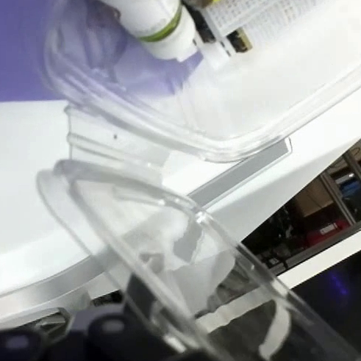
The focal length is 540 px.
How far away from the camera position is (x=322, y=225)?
3614mm

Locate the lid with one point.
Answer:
[191, 242]

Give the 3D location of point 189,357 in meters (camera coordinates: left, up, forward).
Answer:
(-0.002, -0.032, 0.095)

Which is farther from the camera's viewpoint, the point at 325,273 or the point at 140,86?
the point at 325,273

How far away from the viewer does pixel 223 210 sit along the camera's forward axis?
59.6cm

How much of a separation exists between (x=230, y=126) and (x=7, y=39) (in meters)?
0.21

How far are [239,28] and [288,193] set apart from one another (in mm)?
466

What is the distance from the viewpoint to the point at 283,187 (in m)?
0.65

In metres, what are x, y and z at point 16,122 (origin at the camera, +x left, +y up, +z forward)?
(0.081, 0.028, 0.272)

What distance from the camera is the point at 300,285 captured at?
500 millimetres

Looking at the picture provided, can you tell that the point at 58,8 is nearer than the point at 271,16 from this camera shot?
Yes

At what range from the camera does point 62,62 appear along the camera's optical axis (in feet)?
0.79

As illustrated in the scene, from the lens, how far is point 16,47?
227mm

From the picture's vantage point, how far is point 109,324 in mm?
114

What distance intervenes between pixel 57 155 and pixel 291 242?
3468 millimetres

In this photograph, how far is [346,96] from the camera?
0.48 m

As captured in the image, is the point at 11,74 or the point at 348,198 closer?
the point at 11,74

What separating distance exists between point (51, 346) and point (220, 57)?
0.597ft
